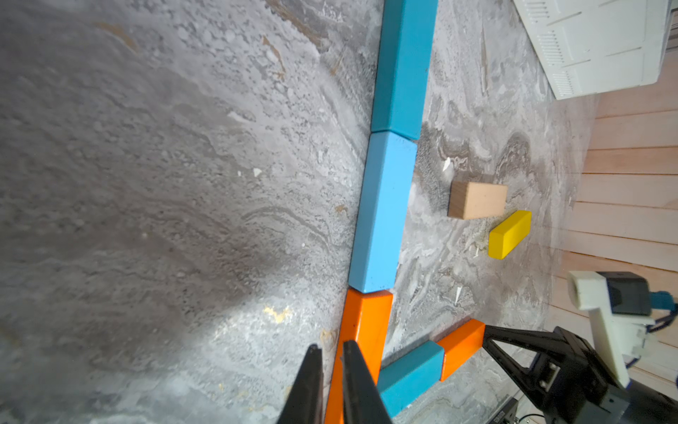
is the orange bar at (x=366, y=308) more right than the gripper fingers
Yes.

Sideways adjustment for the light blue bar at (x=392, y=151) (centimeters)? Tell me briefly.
About 3.3 cm right, I think.

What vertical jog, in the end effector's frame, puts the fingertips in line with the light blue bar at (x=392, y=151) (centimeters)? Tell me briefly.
It's 5.9 cm up in the gripper's frame.

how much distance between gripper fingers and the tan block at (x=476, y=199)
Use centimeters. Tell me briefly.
About 17.8 cm from the tan block at (x=476, y=199).

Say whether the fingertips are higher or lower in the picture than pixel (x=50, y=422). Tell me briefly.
The fingertips are higher in the picture.

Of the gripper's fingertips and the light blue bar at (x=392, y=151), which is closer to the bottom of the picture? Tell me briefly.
The gripper's fingertips are closer to the bottom edge than the light blue bar at (x=392, y=151).

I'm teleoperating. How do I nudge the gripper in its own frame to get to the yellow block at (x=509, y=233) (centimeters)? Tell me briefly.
It's 20.1 cm right, 4.9 cm down and 17.0 cm forward.

